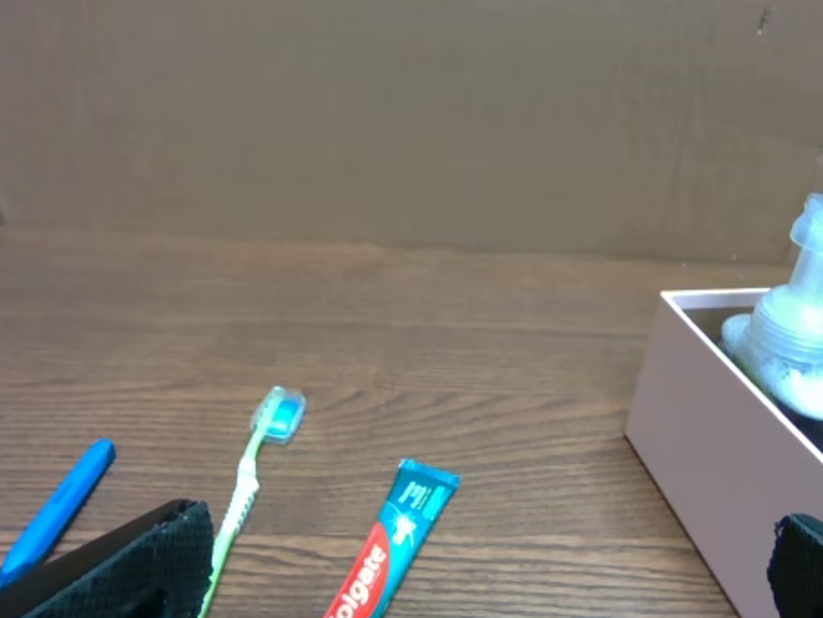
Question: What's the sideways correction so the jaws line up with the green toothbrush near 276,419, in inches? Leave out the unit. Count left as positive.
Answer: 5

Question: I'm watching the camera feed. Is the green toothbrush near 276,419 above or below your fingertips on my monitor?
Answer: above

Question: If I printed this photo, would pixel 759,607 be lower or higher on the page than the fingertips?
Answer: lower

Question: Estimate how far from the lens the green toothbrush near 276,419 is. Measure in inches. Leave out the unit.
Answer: 14

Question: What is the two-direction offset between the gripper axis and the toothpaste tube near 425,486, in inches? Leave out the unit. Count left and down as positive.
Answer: 1, 6

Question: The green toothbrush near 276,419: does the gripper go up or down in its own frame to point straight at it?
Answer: down

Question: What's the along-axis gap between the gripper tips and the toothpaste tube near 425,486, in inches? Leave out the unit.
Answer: 7

